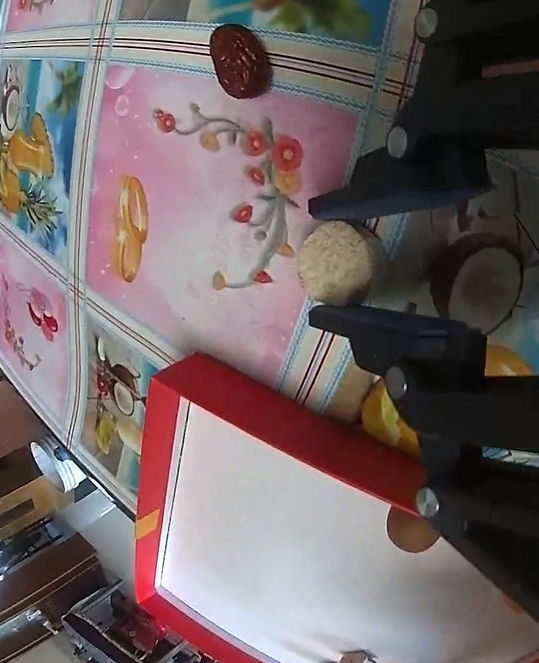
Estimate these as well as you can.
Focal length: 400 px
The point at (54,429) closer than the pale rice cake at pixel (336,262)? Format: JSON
{"value": false}
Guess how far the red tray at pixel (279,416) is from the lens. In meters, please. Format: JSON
{"value_m": 0.150}
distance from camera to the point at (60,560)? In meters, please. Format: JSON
{"value_m": 2.791}
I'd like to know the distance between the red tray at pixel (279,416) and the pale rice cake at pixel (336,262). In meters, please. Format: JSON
{"value_m": 0.064}
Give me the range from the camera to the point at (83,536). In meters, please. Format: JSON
{"value_m": 2.968}
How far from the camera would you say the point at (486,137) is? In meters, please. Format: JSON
{"value_m": 0.056}
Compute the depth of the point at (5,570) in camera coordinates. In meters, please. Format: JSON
{"value_m": 2.780}
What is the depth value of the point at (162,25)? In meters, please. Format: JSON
{"value_m": 0.126}
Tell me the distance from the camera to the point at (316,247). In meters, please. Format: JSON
{"value_m": 0.120}
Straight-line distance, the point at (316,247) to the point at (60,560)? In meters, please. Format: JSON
{"value_m": 3.863}
